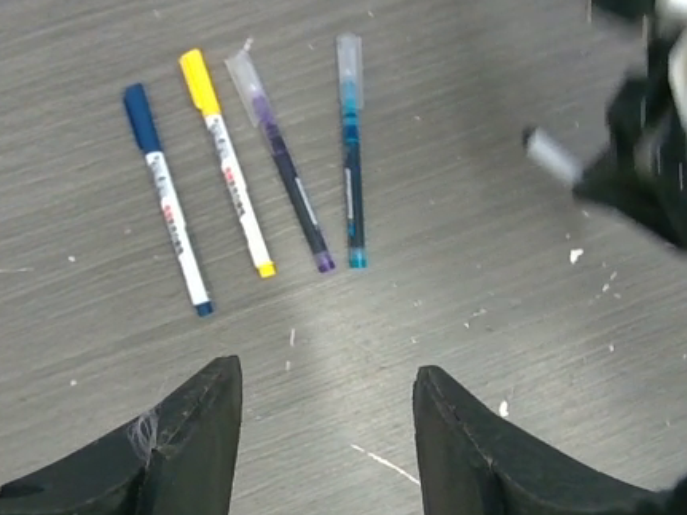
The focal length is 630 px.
**i need the depth for the surface at x=306, y=196
A: 70.1 cm
B: 20.7 cm
C: 38.1 cm**
C: 38.1 cm

**Next, the distance between the surface at x=282, y=464 and the surface at x=367, y=157.
A: 19.3 cm
B: 9.0 cm
C: 4.2 cm
D: 41.2 cm**
A: 19.3 cm

**Work out how far the surface at x=145, y=340 is from the camera's viewpoint.
A: 36.5 cm
B: 18.2 cm**
A: 36.5 cm

**What depth does the camera see the surface at x=254, y=165 at?
A: 121.5 cm
B: 38.0 cm
C: 67.9 cm**
B: 38.0 cm

**I'd like the distance from the camera to the surface at x=149, y=281.
A: 36.8 cm
B: 53.9 cm**
A: 36.8 cm

**Give the depth of the surface at x=282, y=464 relative to the camera.
A: 154.6 cm
B: 36.7 cm
C: 95.8 cm
D: 59.3 cm**
B: 36.7 cm

**What's the camera's distance to the surface at x=367, y=157?
A: 38.7 cm
B: 22.5 cm**
A: 38.7 cm

**From the surface at x=149, y=281, how far is the surface at x=254, y=165?
A: 17.9 cm
B: 9.4 cm
C: 34.1 cm**
B: 9.4 cm

